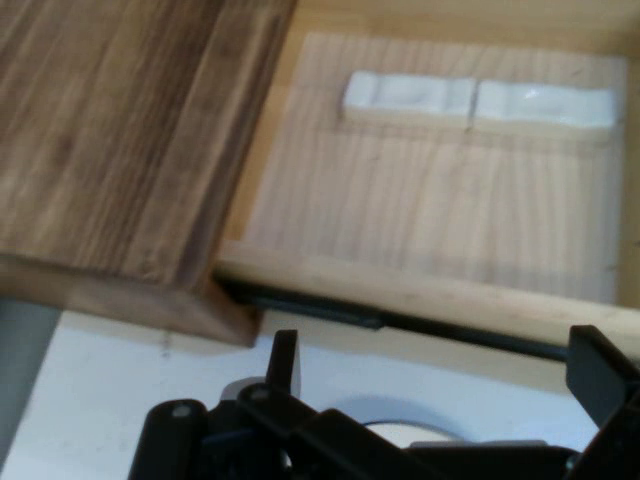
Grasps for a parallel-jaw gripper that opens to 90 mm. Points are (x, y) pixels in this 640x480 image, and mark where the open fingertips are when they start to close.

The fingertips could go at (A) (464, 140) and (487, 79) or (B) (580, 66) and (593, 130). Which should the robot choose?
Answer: A

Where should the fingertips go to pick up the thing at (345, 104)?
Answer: [[478, 72], [482, 149]]

